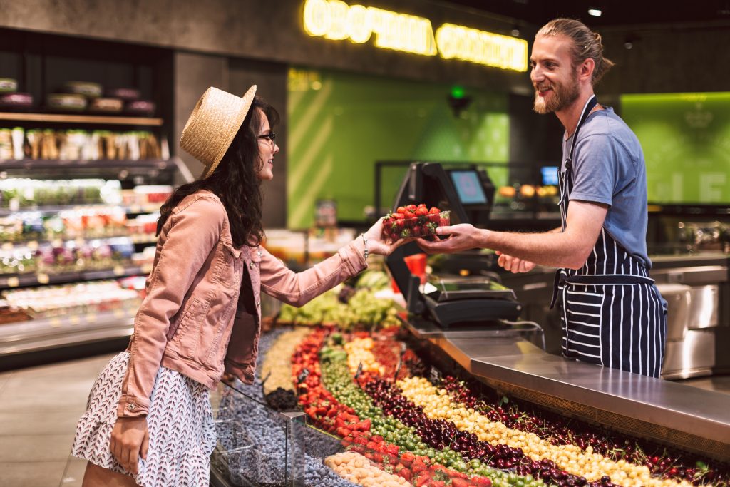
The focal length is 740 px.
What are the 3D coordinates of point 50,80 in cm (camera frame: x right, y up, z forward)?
(-318, 165, 752)

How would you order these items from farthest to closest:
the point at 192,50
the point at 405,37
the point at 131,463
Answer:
the point at 405,37 → the point at 192,50 → the point at 131,463

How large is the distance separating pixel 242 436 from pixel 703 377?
452 centimetres

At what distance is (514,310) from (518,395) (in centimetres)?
72

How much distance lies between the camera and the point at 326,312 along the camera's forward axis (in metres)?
5.38

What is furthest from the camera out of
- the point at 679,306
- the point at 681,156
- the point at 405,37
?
the point at 681,156

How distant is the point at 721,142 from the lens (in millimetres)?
13055

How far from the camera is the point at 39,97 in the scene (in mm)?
7453

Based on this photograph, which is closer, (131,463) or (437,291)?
(131,463)

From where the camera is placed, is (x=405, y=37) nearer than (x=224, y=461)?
No

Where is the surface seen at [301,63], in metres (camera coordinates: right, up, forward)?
(-0.80, 2.28, 9.41)

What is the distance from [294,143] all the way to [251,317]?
26.4 ft

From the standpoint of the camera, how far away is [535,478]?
2.29 m

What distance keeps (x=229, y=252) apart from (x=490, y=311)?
1.62 meters

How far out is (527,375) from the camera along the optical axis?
2543mm

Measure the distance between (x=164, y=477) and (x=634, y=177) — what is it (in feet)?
5.61

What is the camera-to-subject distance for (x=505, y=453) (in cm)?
246

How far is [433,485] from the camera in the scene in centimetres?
220

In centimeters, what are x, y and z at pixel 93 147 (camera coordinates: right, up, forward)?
(-267, 94, 730)

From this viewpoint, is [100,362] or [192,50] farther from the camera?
[192,50]

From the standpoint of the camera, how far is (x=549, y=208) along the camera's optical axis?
40.5 ft

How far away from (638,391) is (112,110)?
6510mm

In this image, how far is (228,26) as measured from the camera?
27.9 ft
